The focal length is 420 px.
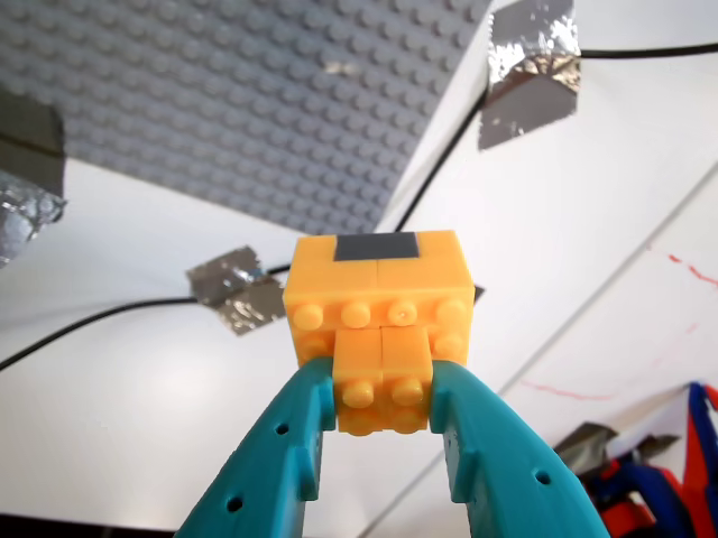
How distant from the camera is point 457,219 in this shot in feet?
0.59

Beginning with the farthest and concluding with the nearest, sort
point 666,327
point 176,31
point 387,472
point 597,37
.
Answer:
point 387,472
point 666,327
point 597,37
point 176,31

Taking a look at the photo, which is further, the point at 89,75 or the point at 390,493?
the point at 390,493

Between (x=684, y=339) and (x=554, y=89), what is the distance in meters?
0.17

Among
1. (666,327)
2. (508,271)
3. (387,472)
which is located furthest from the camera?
(387,472)

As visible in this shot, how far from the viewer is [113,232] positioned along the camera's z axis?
0.17 m

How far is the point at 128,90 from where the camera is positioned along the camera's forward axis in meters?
0.14

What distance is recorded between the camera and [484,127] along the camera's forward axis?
0.536 ft

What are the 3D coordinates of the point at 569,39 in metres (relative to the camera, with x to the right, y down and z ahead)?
(0.079, -0.091, 0.152)

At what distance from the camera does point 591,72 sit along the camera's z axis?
0.16m

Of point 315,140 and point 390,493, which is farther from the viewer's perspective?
point 390,493

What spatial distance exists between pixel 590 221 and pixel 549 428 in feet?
0.48

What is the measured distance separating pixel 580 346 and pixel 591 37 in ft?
0.50

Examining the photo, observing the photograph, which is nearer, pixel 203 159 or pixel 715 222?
pixel 203 159

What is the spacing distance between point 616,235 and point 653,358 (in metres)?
0.10

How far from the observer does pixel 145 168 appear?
0.500ft

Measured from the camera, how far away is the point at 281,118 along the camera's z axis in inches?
5.88

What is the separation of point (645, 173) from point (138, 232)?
0.21 metres

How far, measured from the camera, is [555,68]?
15.7 centimetres

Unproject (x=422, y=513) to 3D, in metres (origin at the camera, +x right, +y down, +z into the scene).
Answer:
(0.059, 0.169, 0.328)

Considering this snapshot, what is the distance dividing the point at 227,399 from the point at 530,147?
0.19 metres

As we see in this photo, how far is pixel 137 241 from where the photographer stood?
0.557ft

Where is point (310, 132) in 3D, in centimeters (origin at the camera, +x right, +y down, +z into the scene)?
(-1.3, -5.9, 15.4)
